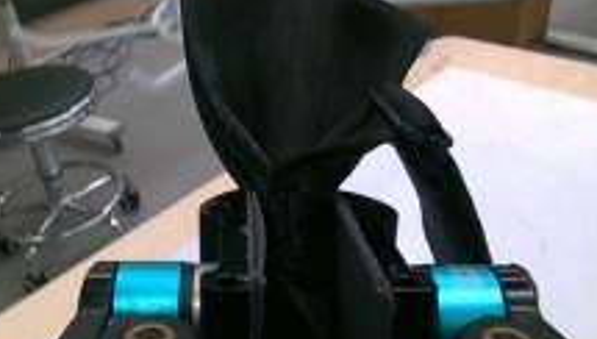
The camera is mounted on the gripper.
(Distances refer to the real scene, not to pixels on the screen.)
1. Next, the distance between the spot at pixel (215, 79) and the spot at pixel (73, 131). No need to be exact. Tell me briefly.
Just about 81 inches.
2. Could you work out the distance between the cloth at (298, 90) and the spot at pixel (48, 118)? No need to be exact. Tell me briefly.
47 inches or so.
3. What is the range offset of the spot at pixel (48, 118) behind the cloth at (298, 90)? No need to be exact. Tell me briefly.
42 inches, approximately.
4. Is the spot at pixel (281, 309) or is the spot at pixel (73, 131) the farther one from the camera? Tell me briefly.
The spot at pixel (73, 131), I'd say.
